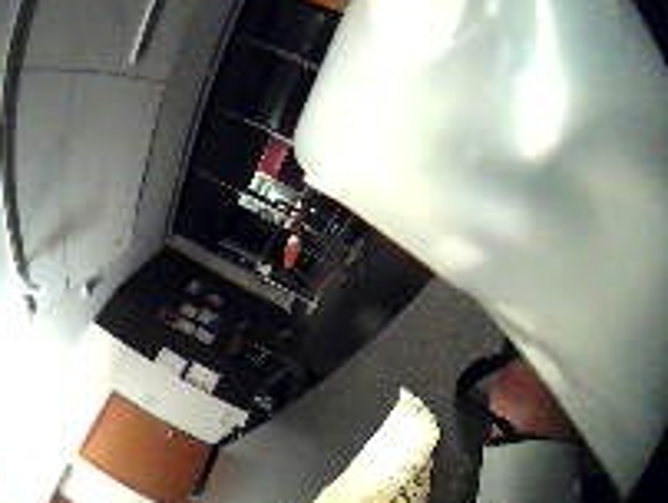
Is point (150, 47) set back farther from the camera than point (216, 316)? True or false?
False.
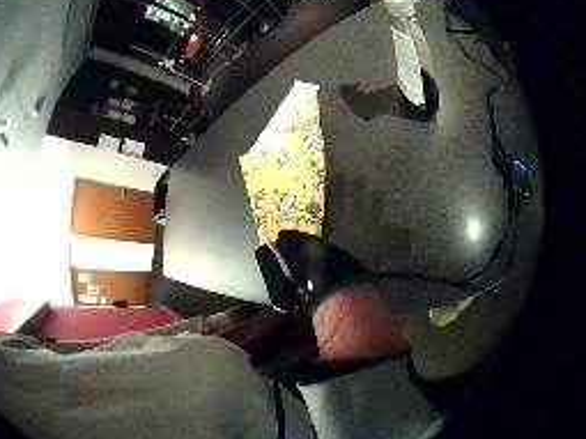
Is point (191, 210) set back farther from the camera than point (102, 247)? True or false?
False.
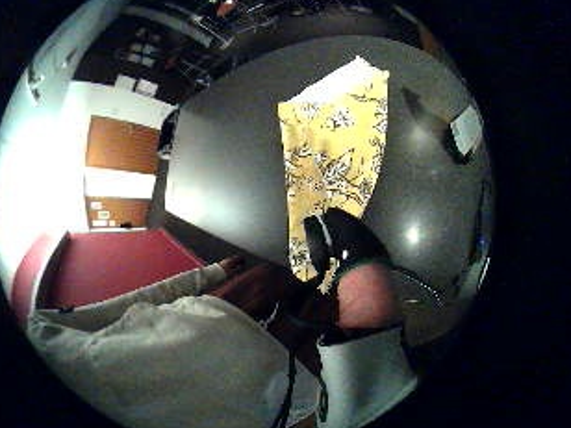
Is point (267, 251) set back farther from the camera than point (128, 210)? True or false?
False.
